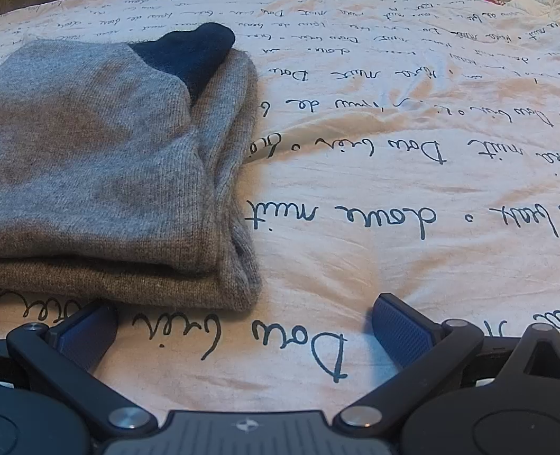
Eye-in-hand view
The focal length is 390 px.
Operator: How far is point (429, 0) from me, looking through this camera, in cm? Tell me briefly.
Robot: Measured from the camera, point (429, 0) is 57.7 cm away.
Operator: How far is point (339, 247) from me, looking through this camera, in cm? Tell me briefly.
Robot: Measured from the camera, point (339, 247) is 16.7 cm away.
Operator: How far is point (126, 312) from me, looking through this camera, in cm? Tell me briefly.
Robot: Measured from the camera, point (126, 312) is 13.6 cm away.
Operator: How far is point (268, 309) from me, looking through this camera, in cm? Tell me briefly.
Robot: Measured from the camera, point (268, 309) is 14.2 cm away.
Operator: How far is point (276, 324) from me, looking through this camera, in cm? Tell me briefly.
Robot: Measured from the camera, point (276, 324) is 13.7 cm away.
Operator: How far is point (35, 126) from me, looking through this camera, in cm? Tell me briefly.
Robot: Measured from the camera, point (35, 126) is 18.6 cm away.
